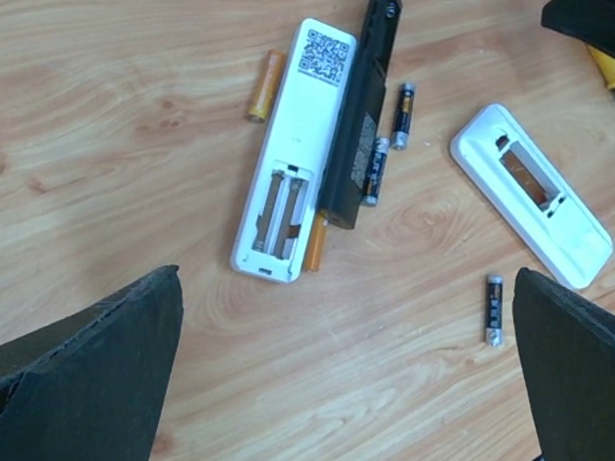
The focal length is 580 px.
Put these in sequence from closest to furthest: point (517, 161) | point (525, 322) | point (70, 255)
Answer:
point (525, 322), point (70, 255), point (517, 161)

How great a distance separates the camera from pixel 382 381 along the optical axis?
0.34 m

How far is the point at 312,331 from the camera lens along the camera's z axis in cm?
32.8

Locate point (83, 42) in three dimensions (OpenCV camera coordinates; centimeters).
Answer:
(-11.8, -10.0, 31.2)

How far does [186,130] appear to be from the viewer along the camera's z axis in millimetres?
322

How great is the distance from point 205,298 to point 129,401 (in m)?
0.20

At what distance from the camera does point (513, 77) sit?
0.39 m

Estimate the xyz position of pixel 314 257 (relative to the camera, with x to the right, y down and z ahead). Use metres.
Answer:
(0.004, 0.015, 0.323)

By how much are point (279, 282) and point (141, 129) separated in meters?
0.11

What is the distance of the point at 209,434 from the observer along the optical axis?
30.6cm

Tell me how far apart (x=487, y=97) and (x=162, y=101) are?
0.21 metres

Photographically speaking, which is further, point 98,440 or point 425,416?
point 425,416

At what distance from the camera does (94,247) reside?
30.2 centimetres

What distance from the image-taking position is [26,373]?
8.2cm

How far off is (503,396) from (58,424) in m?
0.32

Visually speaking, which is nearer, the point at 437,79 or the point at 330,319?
the point at 330,319

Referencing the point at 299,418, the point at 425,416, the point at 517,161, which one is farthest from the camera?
the point at 517,161

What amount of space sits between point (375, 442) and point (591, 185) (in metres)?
0.23

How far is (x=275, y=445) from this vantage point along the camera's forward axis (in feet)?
1.03

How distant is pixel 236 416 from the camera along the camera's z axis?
31.1 centimetres

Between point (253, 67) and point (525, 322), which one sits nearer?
point (525, 322)

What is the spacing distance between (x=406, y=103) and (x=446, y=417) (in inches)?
7.56

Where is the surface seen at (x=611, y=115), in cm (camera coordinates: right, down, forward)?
(22.7, -8.5, 41.2)
